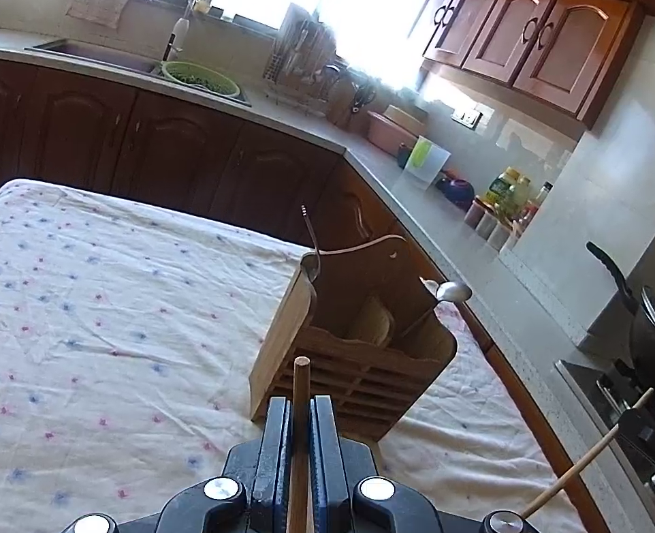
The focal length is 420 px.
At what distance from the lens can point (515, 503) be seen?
1.340 ft

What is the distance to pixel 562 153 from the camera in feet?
4.101

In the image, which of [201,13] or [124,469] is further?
[201,13]

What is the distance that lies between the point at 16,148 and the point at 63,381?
1218 mm

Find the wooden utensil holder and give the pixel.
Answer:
(357, 345)

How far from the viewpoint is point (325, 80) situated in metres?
1.617

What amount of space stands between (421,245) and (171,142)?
2.773 ft

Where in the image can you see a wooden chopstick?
(297, 468)

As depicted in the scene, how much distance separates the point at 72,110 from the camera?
42.37 inches

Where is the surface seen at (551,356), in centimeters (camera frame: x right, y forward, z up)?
(43.0, 70.6, -16.0)

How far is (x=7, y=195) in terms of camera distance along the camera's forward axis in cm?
43.9

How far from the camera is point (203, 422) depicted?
1.074 ft

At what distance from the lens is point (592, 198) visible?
898mm

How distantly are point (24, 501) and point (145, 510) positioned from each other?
87 mm

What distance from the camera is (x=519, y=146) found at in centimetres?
143.4

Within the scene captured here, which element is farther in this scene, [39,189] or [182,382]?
[39,189]

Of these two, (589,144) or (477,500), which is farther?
(589,144)

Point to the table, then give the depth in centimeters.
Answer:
[43,345], 30.2 centimeters

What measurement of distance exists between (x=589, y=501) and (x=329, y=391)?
1.448 ft

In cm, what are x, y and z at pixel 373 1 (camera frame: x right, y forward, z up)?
(25.3, 180.8, 133.3)
